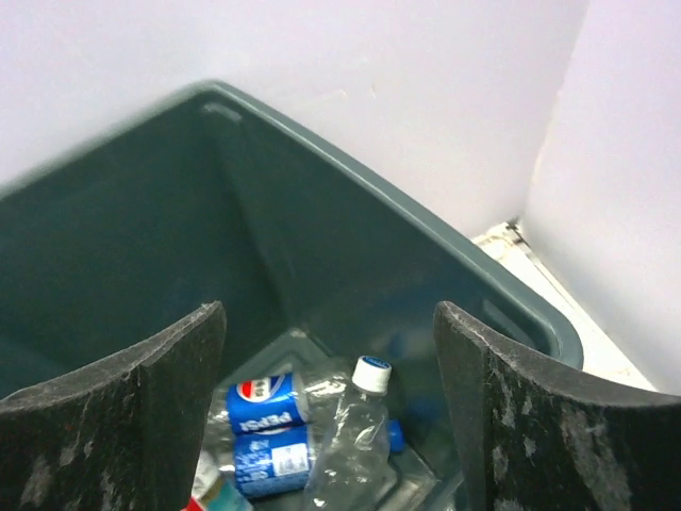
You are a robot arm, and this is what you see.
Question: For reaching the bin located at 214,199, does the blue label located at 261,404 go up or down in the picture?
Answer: up

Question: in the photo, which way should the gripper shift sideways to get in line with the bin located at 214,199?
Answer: left

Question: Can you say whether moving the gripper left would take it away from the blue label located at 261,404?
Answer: nope

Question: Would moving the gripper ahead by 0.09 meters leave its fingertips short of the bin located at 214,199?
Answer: yep

